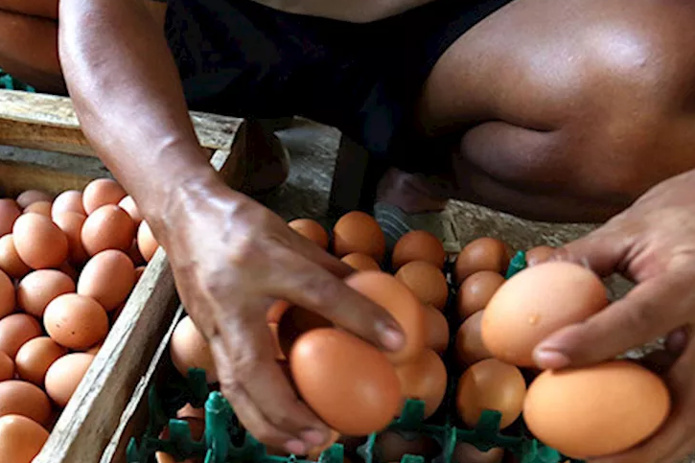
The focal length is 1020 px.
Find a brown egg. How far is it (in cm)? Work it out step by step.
Location: (602, 408)
Edge pixels: (525, 416), (668, 399)
Apparent size = √((668 − 525)² + (416 − 399)²) = 144 px
True size ≈ 6.0 cm
Distance from the camera = focal length × true size / apparent size = 1020 × 6.0 / 144 = 42.5 cm
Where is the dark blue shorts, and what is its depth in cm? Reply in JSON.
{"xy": [339, 53], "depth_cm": 71.8}
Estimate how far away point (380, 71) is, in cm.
72.2
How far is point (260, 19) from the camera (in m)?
0.718
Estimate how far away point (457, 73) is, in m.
0.672
